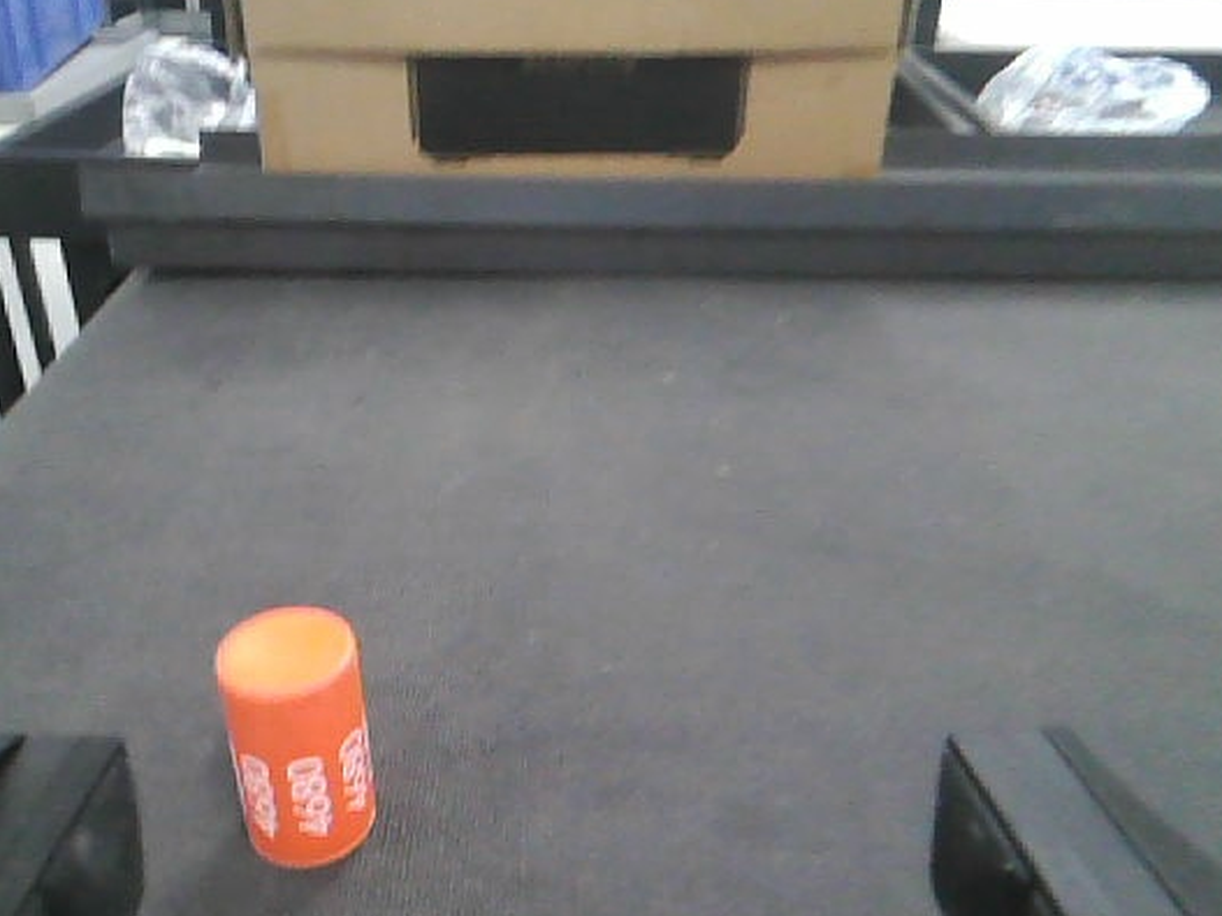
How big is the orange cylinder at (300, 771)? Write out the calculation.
Actual span ≈ 9.0 cm
Edges: (281, 608), (311, 866)
Span in the image = √((311 - 281)² + (866 - 608)²) = 260 px
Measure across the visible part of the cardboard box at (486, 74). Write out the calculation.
Actual span ≈ 45.6 cm
Edges: (253, 74), (891, 74)
Span in the image = 891 - 253 = 638 px
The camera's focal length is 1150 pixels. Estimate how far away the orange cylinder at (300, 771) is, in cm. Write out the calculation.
Depth = focal length × actual span / span in the image = 1150 × 9.0 / 260 = 39.8 cm
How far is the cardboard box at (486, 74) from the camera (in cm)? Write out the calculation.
Depth = focal length × actual span / span in the image = 1150 × 45.6 / 638 = 82.2 cm
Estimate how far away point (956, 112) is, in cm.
145.2
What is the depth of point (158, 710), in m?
0.476
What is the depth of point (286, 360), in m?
0.757
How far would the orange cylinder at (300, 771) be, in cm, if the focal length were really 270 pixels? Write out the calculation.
Depth = focal length × actual span / span in the image = 270 × 9.0 / 260 = 9.3 cm
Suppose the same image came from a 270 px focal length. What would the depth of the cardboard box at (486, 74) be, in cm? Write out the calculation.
Depth = focal length × actual span / span in the image = 270 × 45.6 / 638 = 19.3 cm
